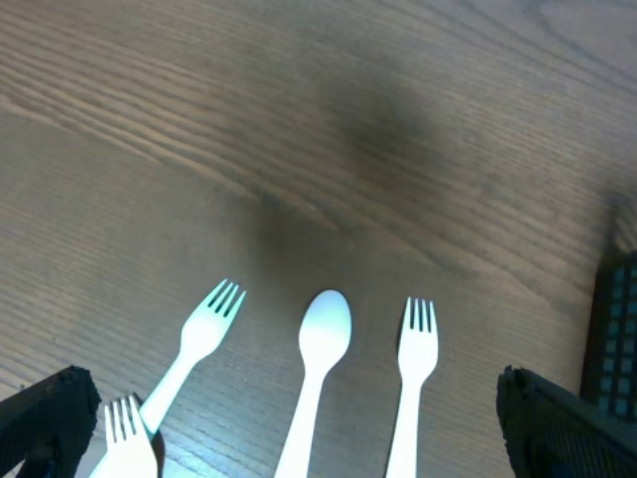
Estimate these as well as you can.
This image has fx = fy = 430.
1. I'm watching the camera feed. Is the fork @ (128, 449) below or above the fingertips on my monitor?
below
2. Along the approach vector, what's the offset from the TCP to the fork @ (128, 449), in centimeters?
10.8 cm
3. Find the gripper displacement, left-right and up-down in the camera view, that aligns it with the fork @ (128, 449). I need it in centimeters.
10.1 cm left and 15.9 cm down
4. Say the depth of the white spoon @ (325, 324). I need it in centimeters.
28.5 cm
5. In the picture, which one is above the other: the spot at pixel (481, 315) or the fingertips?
the spot at pixel (481, 315)
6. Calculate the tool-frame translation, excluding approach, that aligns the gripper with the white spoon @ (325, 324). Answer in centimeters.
2.2 cm right and 10.3 cm down
